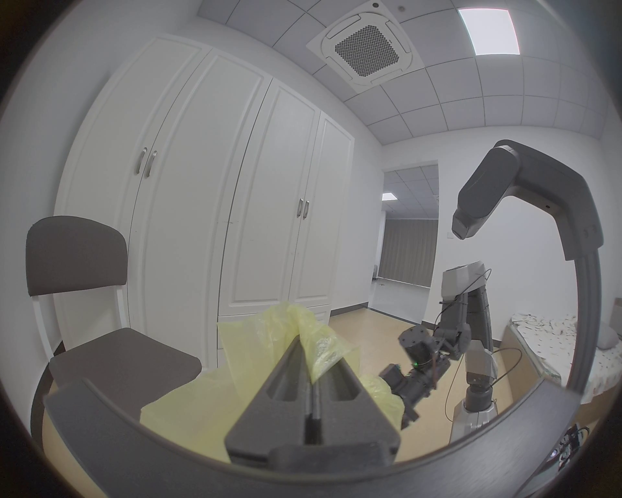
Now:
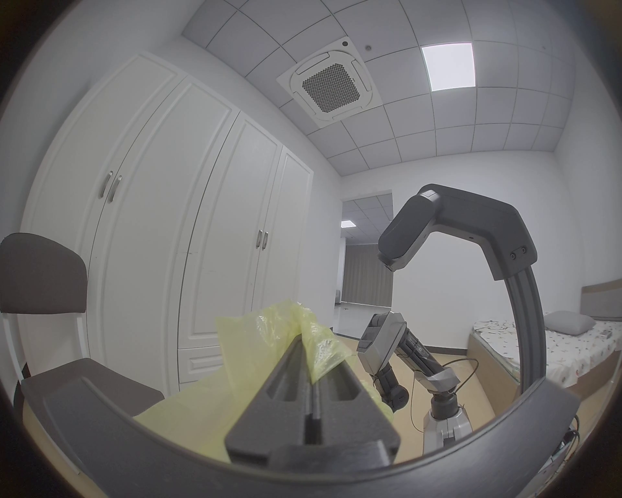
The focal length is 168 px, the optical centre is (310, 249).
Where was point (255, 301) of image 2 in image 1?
[295, 270]
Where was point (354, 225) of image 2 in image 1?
[395, 197]
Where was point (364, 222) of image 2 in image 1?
[406, 195]
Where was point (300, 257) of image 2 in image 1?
[341, 228]
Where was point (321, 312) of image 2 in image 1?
[357, 287]
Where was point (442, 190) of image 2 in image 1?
[519, 147]
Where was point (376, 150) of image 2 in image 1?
[420, 116]
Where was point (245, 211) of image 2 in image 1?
[285, 180]
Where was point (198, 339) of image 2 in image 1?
[238, 307]
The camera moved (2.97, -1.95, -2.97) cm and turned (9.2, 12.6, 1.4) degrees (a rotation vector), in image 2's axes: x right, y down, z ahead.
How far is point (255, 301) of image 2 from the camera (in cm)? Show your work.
In image 1: (295, 270)
Lens distortion: small
Without the rotation = (295, 270) rotated by (-9.2, -12.6, -1.4) degrees = (256, 301)
Disparity in x = 256 - 255 = 1 px, too small to triangulate
Depth by eye ~ 93.1 cm
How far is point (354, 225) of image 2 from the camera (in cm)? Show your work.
In image 1: (395, 197)
Lens distortion: too large to triangulate
Depth by eye ~ 545.4 cm
